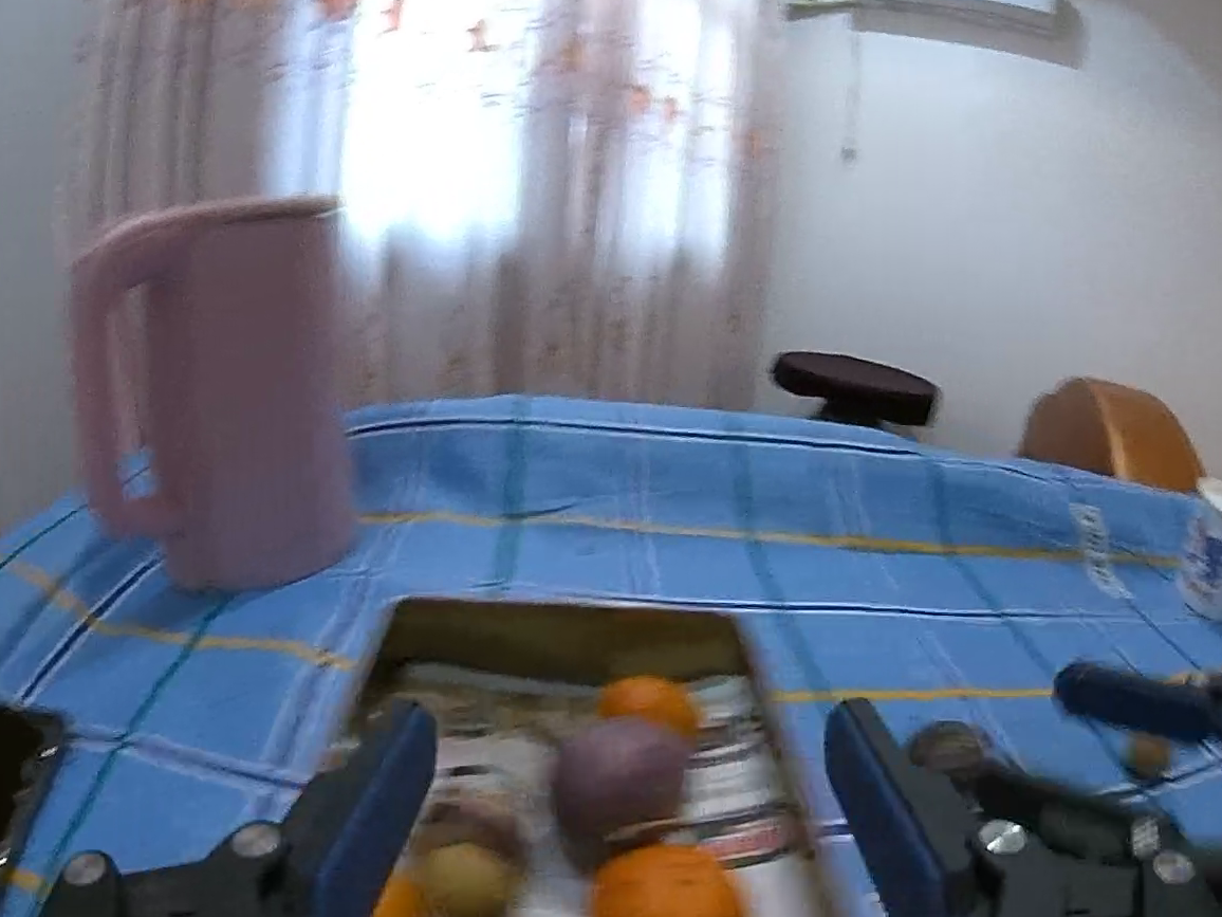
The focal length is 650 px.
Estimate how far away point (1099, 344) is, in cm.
192.6
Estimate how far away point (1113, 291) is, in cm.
182.4
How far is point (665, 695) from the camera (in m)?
0.234
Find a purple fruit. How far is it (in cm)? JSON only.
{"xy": [619, 774], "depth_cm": 17.9}
